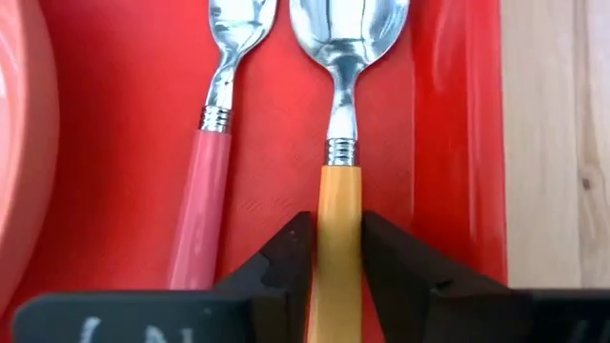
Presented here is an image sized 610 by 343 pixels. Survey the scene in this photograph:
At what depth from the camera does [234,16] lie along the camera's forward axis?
112 mm

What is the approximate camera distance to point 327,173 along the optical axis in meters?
0.100

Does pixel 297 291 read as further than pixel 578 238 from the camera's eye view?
No

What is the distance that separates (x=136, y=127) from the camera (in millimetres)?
116

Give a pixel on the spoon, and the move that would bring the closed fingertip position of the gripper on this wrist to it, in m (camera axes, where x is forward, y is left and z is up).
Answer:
(340, 143), offset (-0.007, -0.001, 0.029)

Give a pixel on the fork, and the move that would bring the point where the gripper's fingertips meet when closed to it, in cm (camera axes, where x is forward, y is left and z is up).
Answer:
[212,143], offset (-0.7, 4.2, 2.9)

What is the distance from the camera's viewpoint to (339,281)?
9.4 cm

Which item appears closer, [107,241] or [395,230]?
[395,230]

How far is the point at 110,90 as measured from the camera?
11.8 cm

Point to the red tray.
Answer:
[448,134]

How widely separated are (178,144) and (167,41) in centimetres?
4.1

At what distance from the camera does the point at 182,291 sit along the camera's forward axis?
36 mm

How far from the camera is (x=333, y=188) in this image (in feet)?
0.322

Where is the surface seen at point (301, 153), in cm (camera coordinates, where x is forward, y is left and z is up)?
(11.1, 0.2, 0.7)

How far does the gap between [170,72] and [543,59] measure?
0.143 meters

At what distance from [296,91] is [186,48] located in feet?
0.154

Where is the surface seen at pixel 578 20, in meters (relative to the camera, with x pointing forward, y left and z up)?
(0.117, -0.103, 0.059)

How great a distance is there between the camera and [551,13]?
118mm

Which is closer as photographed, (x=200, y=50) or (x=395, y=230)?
(x=395, y=230)

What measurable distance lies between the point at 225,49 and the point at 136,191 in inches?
2.43
